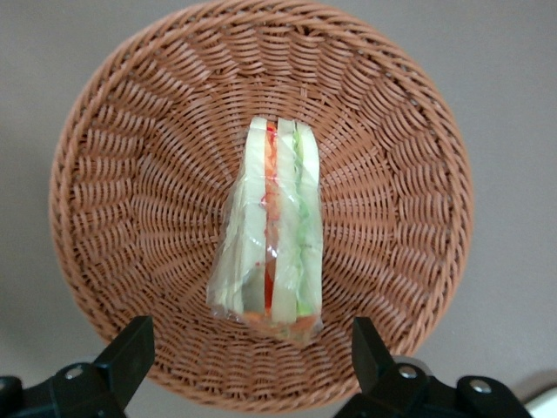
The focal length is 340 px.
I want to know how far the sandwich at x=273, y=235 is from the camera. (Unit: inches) 7.3 inches or so.
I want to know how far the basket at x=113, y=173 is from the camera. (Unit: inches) 10.3 inches or so.
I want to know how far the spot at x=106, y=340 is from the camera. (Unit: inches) 9.8 inches or so.
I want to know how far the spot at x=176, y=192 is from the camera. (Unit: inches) 10.7 inches or so.
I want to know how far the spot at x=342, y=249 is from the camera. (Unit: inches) 10.8 inches or so.
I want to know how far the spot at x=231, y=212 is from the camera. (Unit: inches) 9.2 inches or so.
